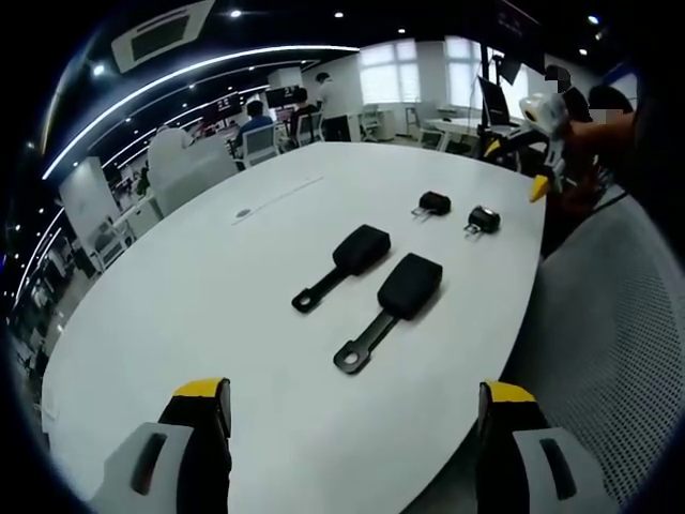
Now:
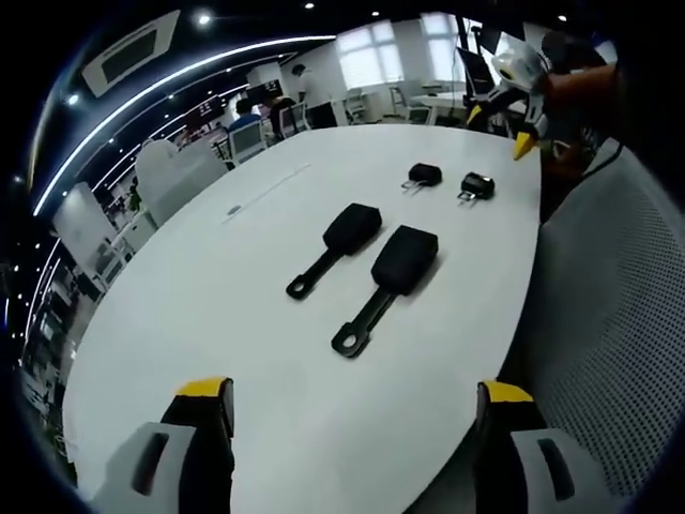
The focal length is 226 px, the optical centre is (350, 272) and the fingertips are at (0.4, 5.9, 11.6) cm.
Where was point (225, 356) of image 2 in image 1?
[222, 357]
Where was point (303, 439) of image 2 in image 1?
[298, 446]
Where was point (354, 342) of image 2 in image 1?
[356, 359]
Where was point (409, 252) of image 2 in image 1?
[415, 279]
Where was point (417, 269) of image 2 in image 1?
[420, 296]
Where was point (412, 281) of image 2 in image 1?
[415, 307]
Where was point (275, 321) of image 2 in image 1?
[278, 331]
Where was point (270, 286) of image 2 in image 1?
[275, 296]
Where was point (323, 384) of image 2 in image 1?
[322, 397]
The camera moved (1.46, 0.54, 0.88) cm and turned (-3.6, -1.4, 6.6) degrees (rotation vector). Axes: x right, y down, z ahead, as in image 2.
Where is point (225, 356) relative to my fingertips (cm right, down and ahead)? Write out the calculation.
Match in image 1: (222, 357)
Lens distortion: too large to triangulate
Depth by eye ≈ 21.4 cm
Right of the camera ≈ -14.1 cm
Down from the camera ≈ 9.5 cm
Offset = (right, down, depth) - fingertips = (-14.1, 9.5, 21.4) - (0.4, 5.9, 11.6) = (-14.5, 3.6, 9.8) cm
Between the fingers? no
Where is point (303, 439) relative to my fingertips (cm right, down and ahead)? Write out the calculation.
Match in image 1: (298, 446)
Lens distortion: too large to triangulate
Depth by eye ≈ 14.6 cm
Right of the camera ≈ -3.9 cm
Down from the camera ≈ 13.8 cm
Offset = (right, down, depth) - fingertips = (-3.9, 13.8, 14.6) - (0.4, 5.9, 11.6) = (-4.3, 7.9, 3.0) cm
Between the fingers? no
